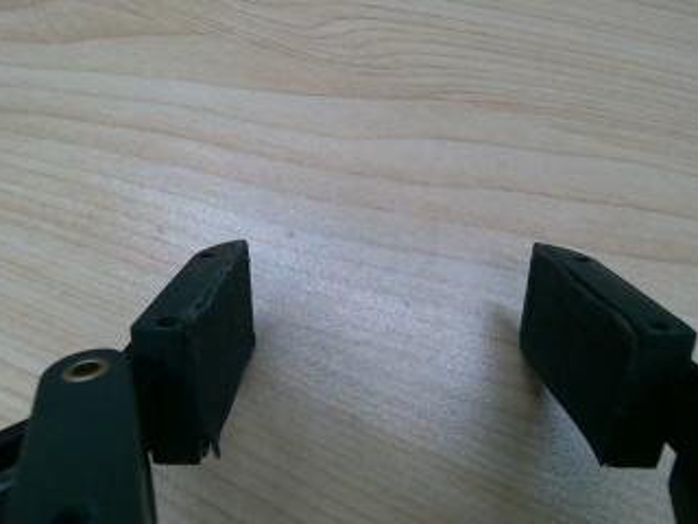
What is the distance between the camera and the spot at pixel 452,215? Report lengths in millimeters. Maybe 124 mm.
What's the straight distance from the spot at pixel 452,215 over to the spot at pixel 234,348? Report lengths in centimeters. Around 6.8 cm, point to point.
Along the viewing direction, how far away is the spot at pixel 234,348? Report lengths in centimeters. It's 8.2 cm away.
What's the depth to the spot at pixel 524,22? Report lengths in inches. That's 6.4 in.
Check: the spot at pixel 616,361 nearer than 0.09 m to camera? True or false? True.
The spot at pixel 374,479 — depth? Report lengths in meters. Approximately 0.093 m.
